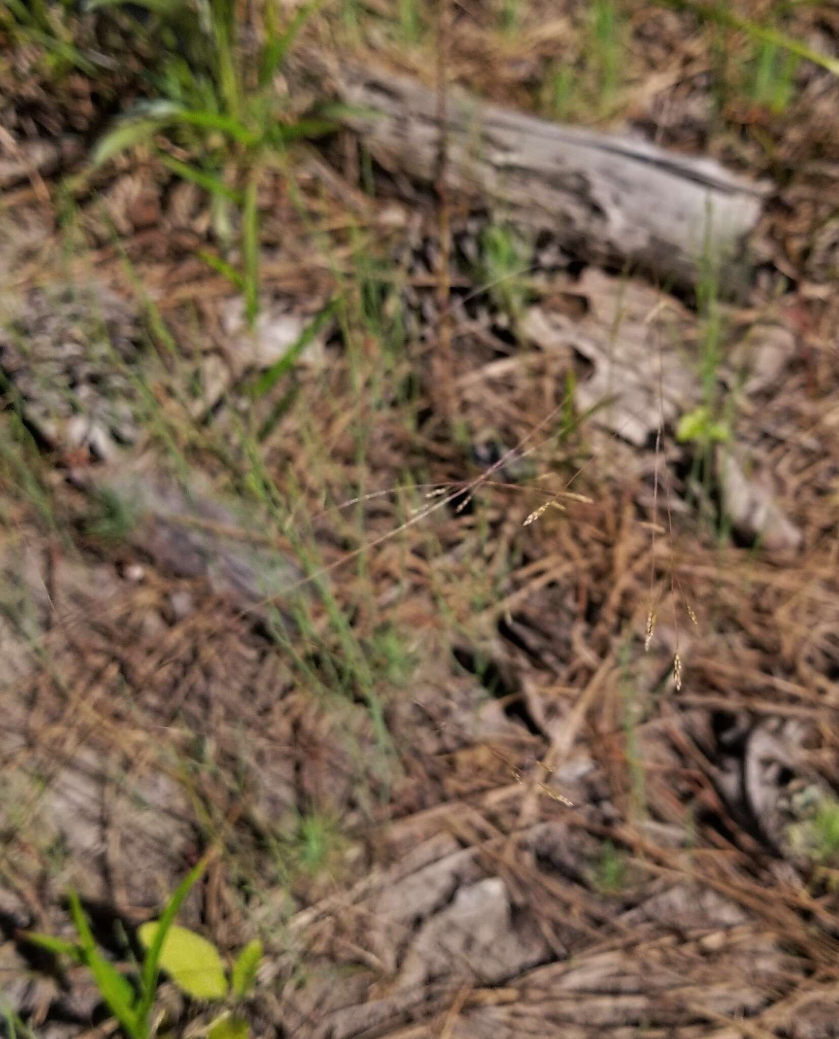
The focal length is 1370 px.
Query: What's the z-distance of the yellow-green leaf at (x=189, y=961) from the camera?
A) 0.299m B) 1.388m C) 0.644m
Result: C) 0.644m
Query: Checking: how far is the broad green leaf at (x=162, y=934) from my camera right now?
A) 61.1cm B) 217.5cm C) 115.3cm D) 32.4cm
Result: A) 61.1cm
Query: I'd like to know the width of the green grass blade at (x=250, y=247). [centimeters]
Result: 1.0cm
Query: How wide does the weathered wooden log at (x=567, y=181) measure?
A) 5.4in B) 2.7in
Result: B) 2.7in
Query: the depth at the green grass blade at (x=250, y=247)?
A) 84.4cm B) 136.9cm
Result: A) 84.4cm
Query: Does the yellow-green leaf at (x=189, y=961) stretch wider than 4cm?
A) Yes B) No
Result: B) No
